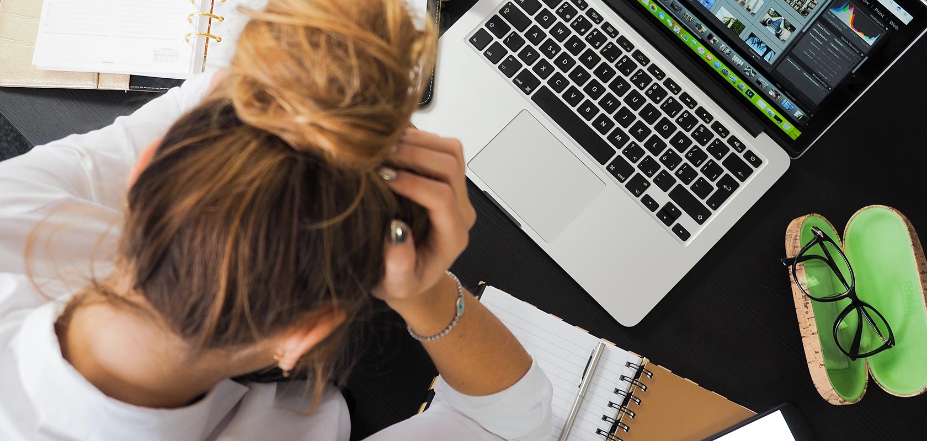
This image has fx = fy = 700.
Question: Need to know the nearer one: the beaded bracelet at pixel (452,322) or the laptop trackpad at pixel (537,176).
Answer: beaded bracelet

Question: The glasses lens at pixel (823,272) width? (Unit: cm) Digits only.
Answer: 5.2

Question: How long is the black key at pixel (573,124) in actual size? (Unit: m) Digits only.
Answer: 0.096

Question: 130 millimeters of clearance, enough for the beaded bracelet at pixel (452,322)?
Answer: yes

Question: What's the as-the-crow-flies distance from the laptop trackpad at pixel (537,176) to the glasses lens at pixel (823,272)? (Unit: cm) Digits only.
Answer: 28.2

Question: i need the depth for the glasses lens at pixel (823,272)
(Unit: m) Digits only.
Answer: 0.653

